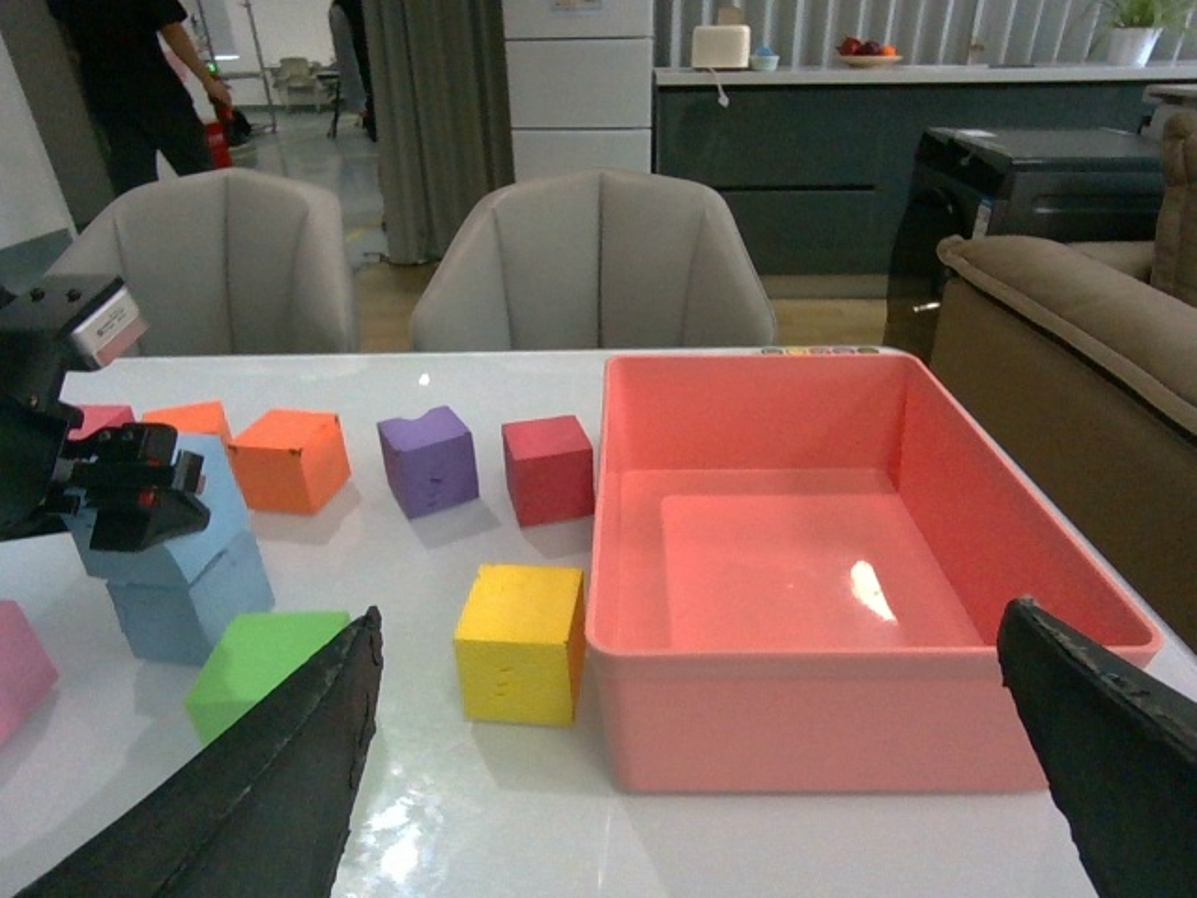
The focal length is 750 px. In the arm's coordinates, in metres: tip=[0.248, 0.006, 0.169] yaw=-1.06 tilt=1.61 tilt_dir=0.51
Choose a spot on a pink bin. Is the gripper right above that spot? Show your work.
Pink bin: at (786, 721)
Spot straight below the gripper: below the picture
Error right in the picture ≈ 0.068 m
Error up in the picture ≈ 0.161 m
Picture right, in the arm's axes = (cos(yaw), sin(yaw)) = (cos(-1.06), sin(-1.06)) = (0.489, -0.872)
Picture up, in the arm's axes = (-sin(yaw), cos(yaw)) = (0.872, 0.489)
Move = error right × picture right + error up × picture up = 0.068 × (0.489, -0.872) + 0.161 × (0.872, 0.489) = (0.174, 0.019) m
New position = tip + move = (0.248, 0.006) + (0.174, 0.019) = (0.422, 0.025) m
Distance to move = √(0.174² + 0.019²) = 0.175 m
Lined up (within 0.02 m)? 0.175 ≥ 0.02, so no
